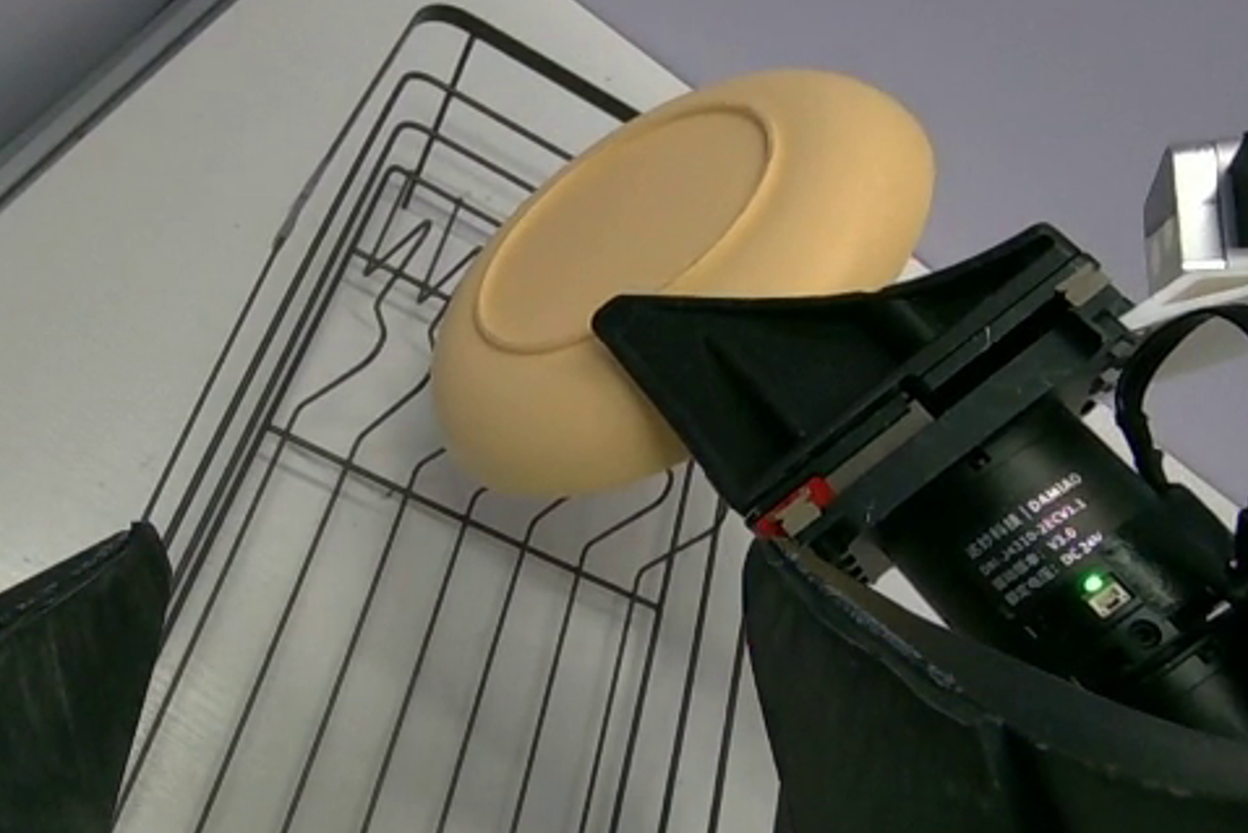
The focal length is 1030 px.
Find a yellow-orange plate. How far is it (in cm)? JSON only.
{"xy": [680, 257], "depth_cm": 31.6}
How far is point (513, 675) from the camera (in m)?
0.472
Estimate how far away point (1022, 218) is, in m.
0.664
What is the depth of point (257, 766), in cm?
41.2
